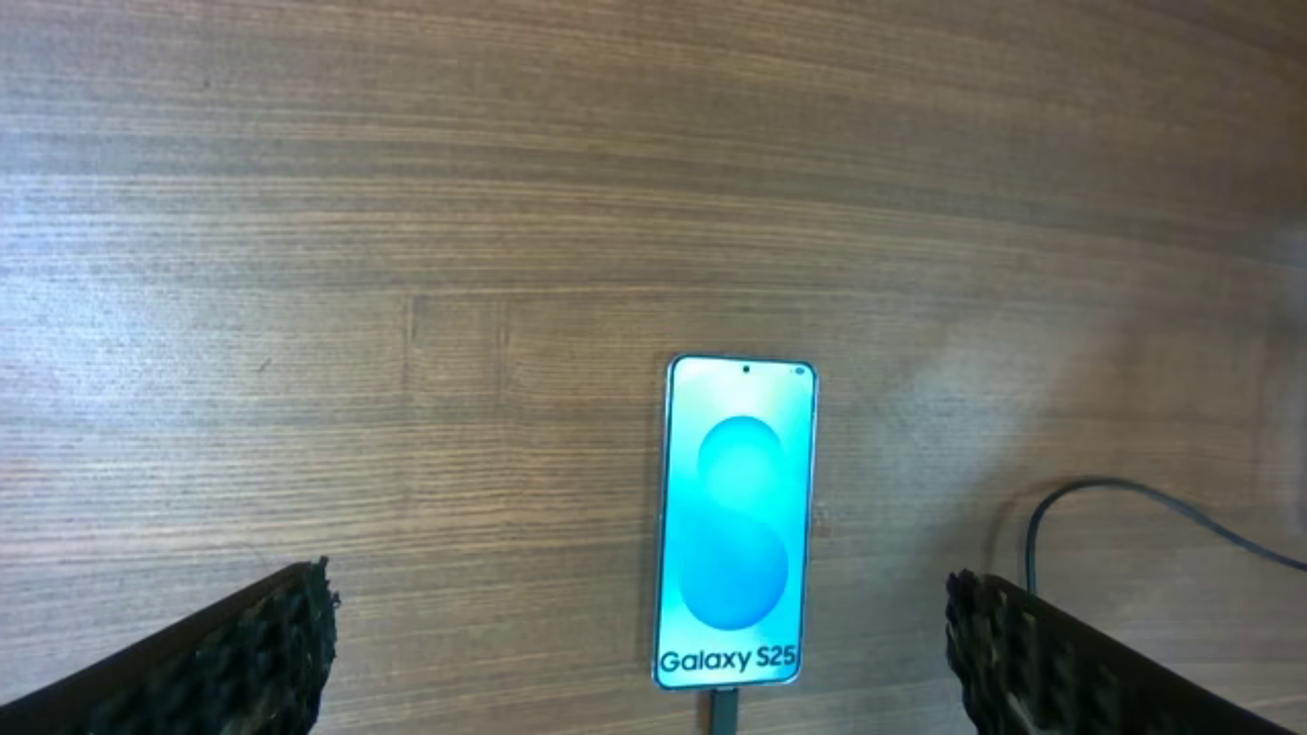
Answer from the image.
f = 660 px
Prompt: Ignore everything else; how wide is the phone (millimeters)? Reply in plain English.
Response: About 68 mm, judging by the image.

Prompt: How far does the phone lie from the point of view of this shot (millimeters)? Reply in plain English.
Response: Around 294 mm.

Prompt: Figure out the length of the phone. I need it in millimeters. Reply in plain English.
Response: That's around 144 mm.

